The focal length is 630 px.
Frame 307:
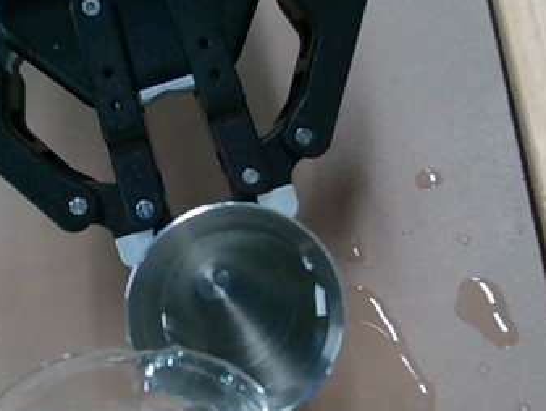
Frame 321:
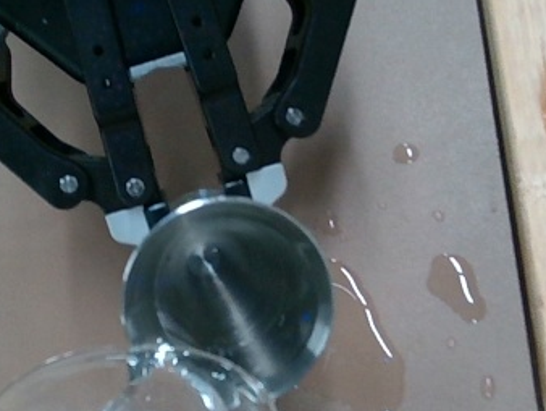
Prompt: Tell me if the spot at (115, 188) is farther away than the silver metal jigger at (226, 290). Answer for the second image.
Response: yes

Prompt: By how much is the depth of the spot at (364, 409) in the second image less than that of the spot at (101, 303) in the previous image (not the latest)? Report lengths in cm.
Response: 4.0 centimetres

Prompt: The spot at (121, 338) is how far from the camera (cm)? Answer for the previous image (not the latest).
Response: 27.9 centimetres

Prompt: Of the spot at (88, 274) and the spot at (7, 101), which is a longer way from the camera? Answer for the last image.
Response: the spot at (88, 274)

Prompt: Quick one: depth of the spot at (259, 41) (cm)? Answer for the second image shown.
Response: 28.8 centimetres

